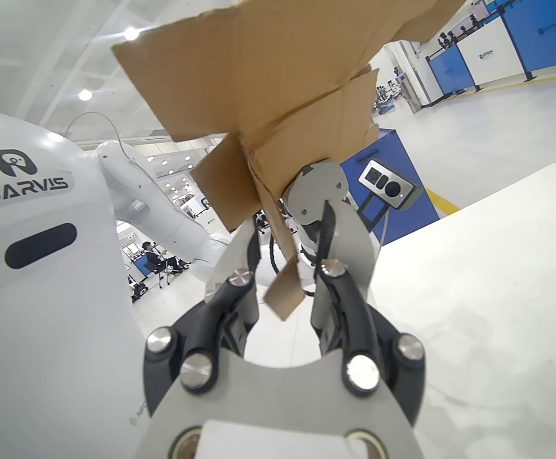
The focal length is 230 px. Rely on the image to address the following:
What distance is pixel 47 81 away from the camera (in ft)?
10.58

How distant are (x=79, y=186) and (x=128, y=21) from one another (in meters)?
5.33

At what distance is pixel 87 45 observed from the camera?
329.8cm

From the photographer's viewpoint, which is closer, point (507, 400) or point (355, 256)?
point (355, 256)

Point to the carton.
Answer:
(282, 283)

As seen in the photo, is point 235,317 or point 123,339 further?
point 123,339

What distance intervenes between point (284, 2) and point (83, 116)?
227.66 inches

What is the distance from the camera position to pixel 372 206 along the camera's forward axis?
285 mm

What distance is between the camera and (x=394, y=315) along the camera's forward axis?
47.5 cm

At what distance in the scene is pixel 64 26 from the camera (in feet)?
9.45

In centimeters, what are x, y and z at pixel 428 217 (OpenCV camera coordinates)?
(102.2, -7.8, 150.2)

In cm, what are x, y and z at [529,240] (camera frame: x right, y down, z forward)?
(50.3, 2.3, 42.5)

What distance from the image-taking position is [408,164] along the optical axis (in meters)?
1.40

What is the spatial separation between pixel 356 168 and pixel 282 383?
1526 mm

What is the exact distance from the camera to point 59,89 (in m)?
3.40

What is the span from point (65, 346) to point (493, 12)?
613.3cm

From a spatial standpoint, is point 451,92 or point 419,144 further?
point 451,92

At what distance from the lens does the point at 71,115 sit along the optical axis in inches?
151.22
